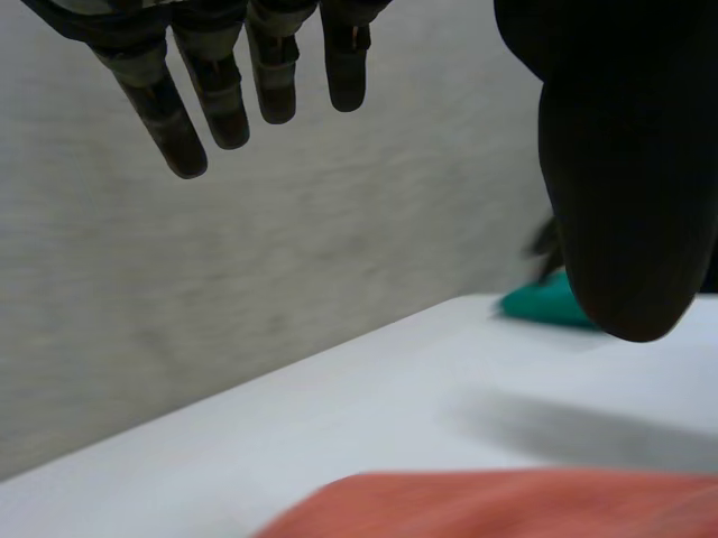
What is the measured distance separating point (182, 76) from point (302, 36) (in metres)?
0.23

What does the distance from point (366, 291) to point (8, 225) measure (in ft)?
1.73

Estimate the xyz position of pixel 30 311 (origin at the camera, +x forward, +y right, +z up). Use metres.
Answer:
(0.516, -0.389, -0.045)

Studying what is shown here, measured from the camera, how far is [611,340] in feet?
1.72

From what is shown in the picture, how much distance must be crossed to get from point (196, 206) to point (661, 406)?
0.59 m

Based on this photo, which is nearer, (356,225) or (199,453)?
(199,453)

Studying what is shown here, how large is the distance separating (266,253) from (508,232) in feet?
2.10

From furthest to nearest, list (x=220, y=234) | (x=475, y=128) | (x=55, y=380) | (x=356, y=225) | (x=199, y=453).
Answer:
(x=475, y=128)
(x=356, y=225)
(x=220, y=234)
(x=55, y=380)
(x=199, y=453)

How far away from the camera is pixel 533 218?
114.2 cm

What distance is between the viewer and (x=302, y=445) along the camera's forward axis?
428 millimetres

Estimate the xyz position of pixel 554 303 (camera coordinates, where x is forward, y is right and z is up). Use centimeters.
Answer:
(59.2, 26.2, -4.1)

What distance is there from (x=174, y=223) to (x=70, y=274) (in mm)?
142

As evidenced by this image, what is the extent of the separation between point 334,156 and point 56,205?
426mm

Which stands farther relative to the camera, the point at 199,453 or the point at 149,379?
the point at 149,379

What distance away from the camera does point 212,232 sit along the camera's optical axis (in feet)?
2.12

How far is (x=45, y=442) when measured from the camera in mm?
522

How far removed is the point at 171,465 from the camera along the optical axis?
44.2cm

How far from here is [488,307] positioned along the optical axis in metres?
0.80

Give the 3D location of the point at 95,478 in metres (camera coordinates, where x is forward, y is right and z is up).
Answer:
(0.452, -0.273, -0.213)

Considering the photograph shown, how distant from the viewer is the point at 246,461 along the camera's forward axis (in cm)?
41.9

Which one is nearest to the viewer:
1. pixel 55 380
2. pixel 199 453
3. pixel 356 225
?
pixel 199 453

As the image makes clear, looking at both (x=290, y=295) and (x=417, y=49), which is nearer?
(x=290, y=295)

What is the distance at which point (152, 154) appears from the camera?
598 mm
